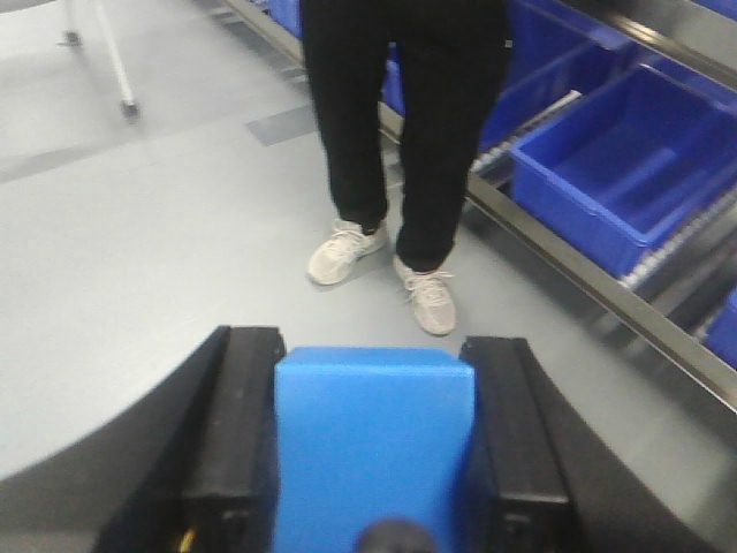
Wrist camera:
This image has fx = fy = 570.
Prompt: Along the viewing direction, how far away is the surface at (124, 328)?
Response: 1.24 m

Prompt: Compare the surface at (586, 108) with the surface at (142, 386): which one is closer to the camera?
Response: the surface at (142, 386)

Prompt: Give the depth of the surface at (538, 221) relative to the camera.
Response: 1.34 m

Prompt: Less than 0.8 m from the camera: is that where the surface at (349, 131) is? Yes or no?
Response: no

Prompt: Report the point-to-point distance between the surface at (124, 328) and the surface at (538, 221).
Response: 0.97 m

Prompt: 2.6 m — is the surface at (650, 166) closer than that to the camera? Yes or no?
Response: yes

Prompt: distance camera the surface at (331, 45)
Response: 1.02 m

